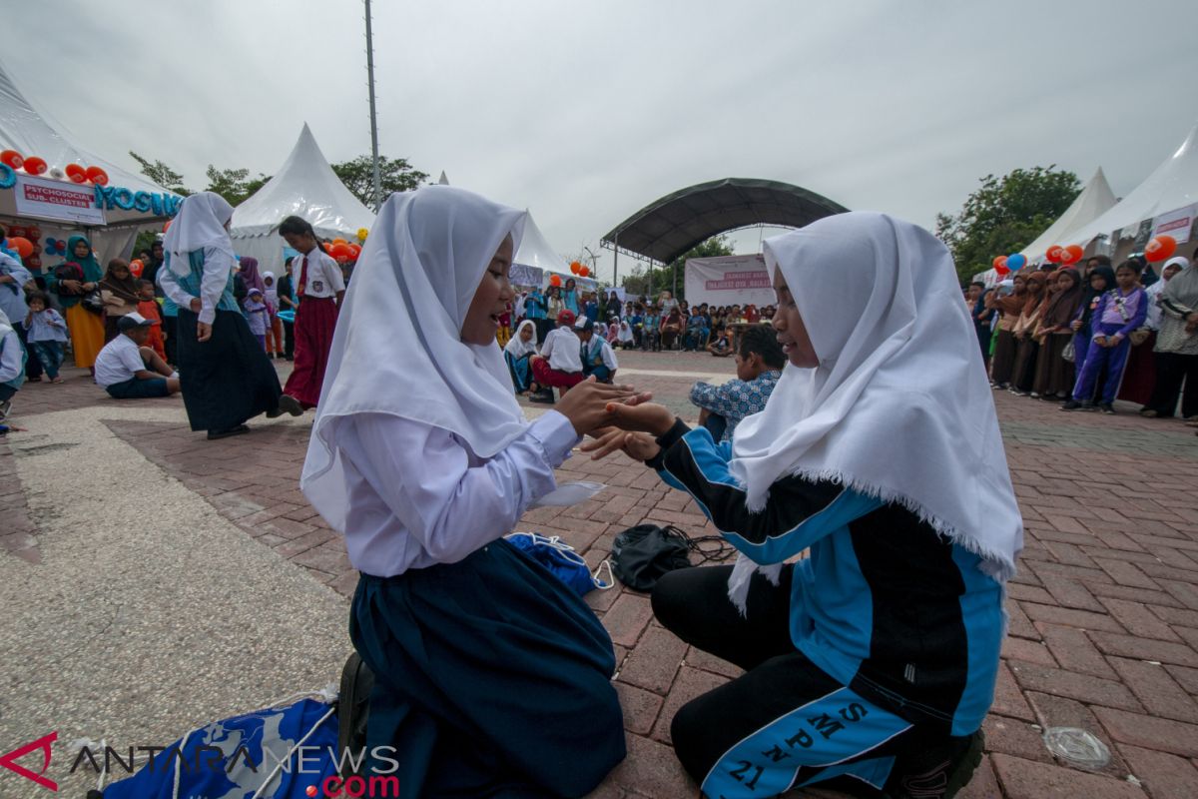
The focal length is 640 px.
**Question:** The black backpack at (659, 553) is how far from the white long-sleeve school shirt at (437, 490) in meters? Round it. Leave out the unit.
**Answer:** 1.1

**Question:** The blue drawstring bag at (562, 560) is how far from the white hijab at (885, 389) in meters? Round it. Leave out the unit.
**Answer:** 1.1

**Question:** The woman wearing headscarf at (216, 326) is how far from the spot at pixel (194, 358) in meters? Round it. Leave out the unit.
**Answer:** 0.2

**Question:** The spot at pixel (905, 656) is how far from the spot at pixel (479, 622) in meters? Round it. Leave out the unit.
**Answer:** 0.8

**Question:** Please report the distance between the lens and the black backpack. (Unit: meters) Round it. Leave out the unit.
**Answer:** 2.1

